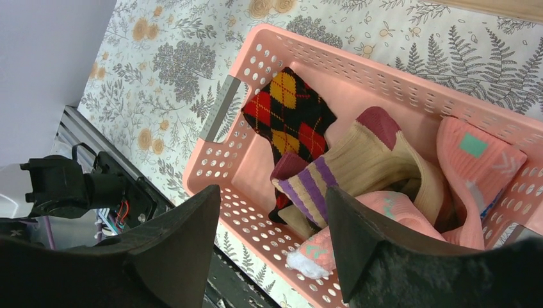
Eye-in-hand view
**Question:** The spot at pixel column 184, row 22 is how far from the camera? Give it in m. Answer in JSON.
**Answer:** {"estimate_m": 0.477}

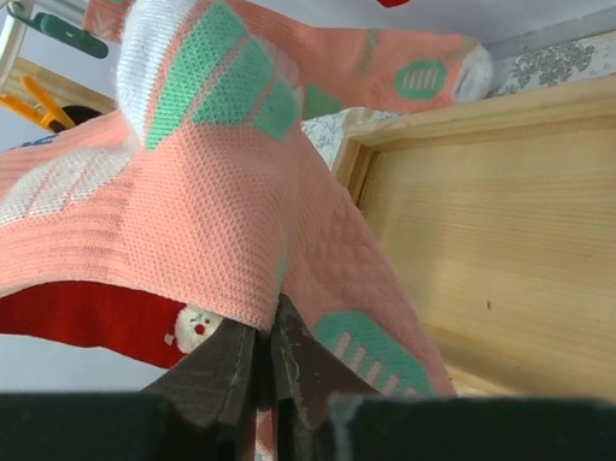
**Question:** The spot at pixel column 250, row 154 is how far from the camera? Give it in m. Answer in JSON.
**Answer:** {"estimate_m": 0.131}

